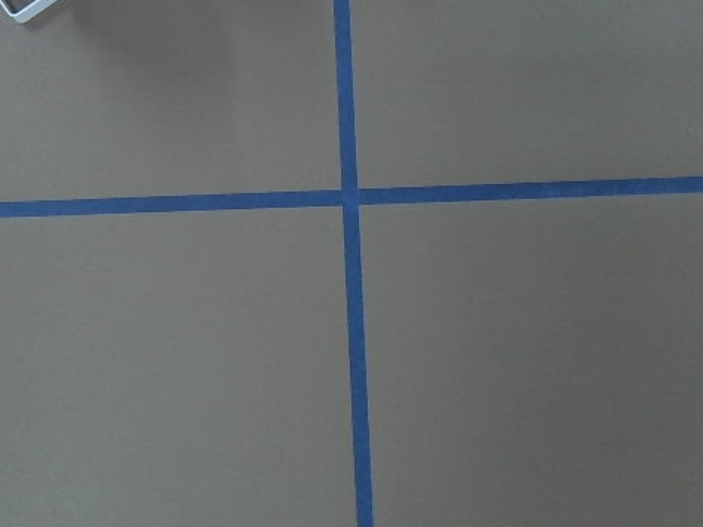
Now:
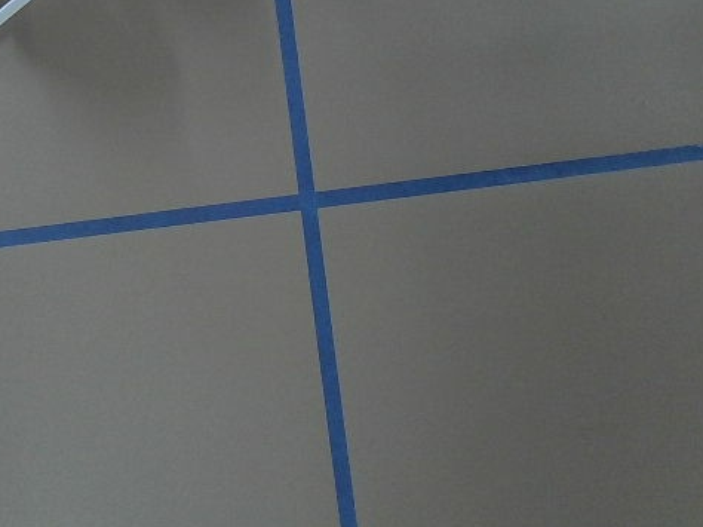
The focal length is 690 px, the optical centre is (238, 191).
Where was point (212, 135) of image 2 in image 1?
[261, 125]
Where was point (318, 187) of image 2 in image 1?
[361, 184]
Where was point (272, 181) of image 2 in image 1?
[316, 175]
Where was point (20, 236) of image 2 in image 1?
[62, 208]
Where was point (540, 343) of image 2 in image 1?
[567, 356]
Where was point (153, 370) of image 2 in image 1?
[183, 350]
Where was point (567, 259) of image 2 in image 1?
[600, 275]
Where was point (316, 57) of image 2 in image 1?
[370, 56]
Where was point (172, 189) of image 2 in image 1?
[217, 174]
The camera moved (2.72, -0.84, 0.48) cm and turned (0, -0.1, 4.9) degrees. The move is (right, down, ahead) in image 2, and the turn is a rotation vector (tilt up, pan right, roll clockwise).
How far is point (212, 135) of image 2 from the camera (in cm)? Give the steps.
In image 1: (261, 125)
Lens distortion: small
Without the rotation = (261, 125) rotated by (0, 0.1, -4.9) degrees = (256, 123)
Parallax in x = 256 - 212 = 44 px
Pixels from centre = 256 - 238 = 18 px
Depth = (focal length · move right - pixels from centre · move ahead) / parallax = (690 · 2.72 - 18 · 0.48) / 44 = (1876.8 - 8.64) / 44 = 1868.16 / 44 = 42.5 cm
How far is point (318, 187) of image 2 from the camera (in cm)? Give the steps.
In image 1: (361, 184)
Lens distortion: small
Without the rotation = (361, 184) rotated by (0, 0.1, -4.9) degrees = (361, 173)
Parallax in x = 361 - 318 = 43 px
Pixels from centre = 361 - 238 = 123 px
Depth = (focal length · move right - pixels from centre · move ahead) / parallax = (690 · 2.72 - 123 · 0.48) / 43 = (1876.8 - 59.04) / 43 = 1817.76 / 43 = 42.3 cm
